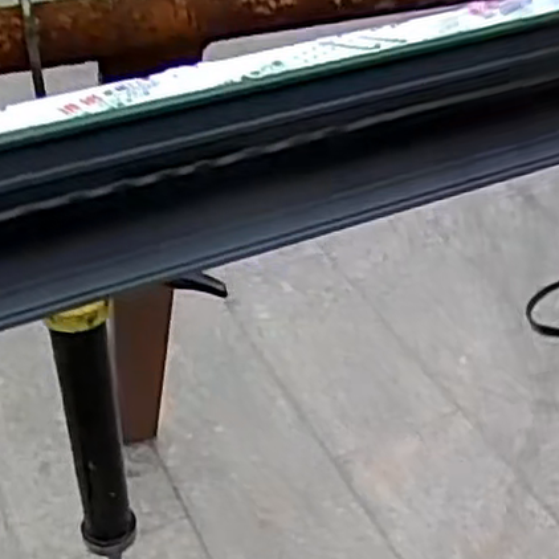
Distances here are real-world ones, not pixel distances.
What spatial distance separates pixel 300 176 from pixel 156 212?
2.90 inches

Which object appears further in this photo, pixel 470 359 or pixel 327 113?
pixel 470 359

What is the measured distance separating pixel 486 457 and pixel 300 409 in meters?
0.411

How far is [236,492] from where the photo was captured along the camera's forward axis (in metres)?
1.705

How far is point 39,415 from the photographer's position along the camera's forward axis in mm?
1851

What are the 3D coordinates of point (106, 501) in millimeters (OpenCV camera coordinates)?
(-191, 246, 1000)

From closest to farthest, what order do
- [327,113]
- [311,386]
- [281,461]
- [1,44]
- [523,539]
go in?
1. [327,113]
2. [1,44]
3. [523,539]
4. [281,461]
5. [311,386]

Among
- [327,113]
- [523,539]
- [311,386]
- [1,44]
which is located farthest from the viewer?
[311,386]

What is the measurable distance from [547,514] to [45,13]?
4.324ft

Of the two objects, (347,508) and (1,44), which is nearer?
(1,44)

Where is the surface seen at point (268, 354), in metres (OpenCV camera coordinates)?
(-0.025, 0.167, 2.008)

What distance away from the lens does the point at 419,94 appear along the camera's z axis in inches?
17.50

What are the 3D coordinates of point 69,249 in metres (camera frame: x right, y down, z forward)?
(-0.093, -0.013, 0.405)

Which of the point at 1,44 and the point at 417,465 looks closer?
the point at 1,44

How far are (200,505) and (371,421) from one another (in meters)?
0.391

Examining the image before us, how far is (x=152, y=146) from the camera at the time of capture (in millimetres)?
398

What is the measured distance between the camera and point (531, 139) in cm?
49.1

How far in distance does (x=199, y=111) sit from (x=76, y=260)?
0.087m

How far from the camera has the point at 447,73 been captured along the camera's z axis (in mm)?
451

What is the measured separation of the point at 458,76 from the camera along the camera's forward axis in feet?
1.485

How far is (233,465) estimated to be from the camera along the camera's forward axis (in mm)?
1758

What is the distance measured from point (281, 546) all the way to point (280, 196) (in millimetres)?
1257

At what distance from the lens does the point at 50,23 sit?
68.9cm
